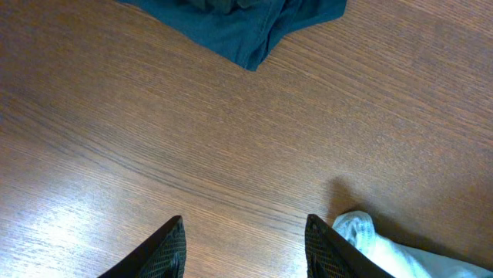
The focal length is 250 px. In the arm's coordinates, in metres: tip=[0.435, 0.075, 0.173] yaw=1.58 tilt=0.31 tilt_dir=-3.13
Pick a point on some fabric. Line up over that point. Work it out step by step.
Fabric: pixel (239, 27)
Where the gripper would land: (247, 146)
Gap right in the picture ~ -0.007 m
Gap up in the picture ~ 0.112 m
Picture right, in the arm's axes = (cos(yaw), sin(yaw)) = (cos(1.58), sin(1.58)) = (-0.009, 1.000)
Picture up, in the arm's axes = (-sin(yaw), cos(yaw)) = (-1.000, -0.009)
Move = gap right * picture right + gap up * picture up = -0.007 * (-0.009, 1.000) + 0.112 * (-1.000, -0.009) = (-0.112, -0.008) m
Goal = tip + move = (0.435, 0.075) + (-0.112, -0.008) = (0.323, 0.067) m
Length of the move = sqrt((-0.112)**2 + (-0.008)**2) = 0.112 m
Lined up to begin with (within 0.02 m)? 0.112 >= 0.02, so no
